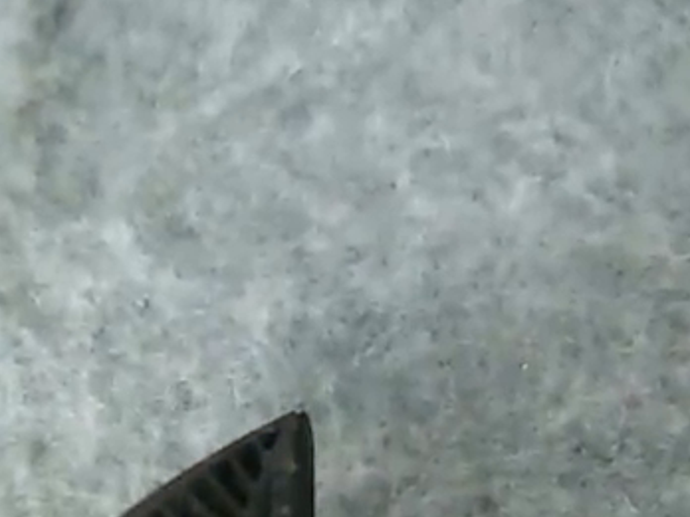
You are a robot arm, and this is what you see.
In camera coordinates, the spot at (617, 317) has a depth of 6 inches.
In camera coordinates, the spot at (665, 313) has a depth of 6 inches.
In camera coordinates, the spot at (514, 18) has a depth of 6 inches.
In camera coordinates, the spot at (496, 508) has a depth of 6 inches.
